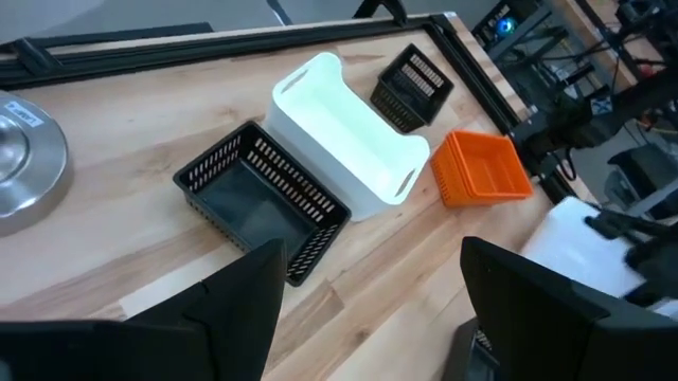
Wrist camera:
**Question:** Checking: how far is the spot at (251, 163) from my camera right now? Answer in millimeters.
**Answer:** 416mm

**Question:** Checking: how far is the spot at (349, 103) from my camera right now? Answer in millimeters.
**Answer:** 484mm

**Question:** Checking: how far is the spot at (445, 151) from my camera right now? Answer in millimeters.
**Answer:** 556mm

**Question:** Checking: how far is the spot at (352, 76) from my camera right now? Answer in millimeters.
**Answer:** 584mm

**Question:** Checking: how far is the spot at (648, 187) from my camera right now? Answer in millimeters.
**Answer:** 1987mm

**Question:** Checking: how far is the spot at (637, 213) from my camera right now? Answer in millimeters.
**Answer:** 2042mm

